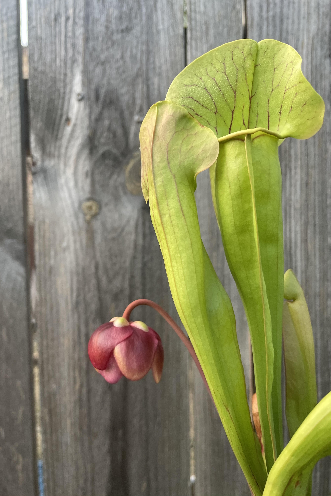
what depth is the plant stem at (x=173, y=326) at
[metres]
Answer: 0.237
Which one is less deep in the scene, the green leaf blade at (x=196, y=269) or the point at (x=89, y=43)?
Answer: green leaf blade at (x=196, y=269)
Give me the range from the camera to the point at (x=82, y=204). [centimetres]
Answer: 35.1
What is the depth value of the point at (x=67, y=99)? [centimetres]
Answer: 34.5
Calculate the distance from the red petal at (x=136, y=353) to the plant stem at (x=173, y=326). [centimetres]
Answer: 2.9
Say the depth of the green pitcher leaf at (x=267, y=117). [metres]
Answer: 0.213
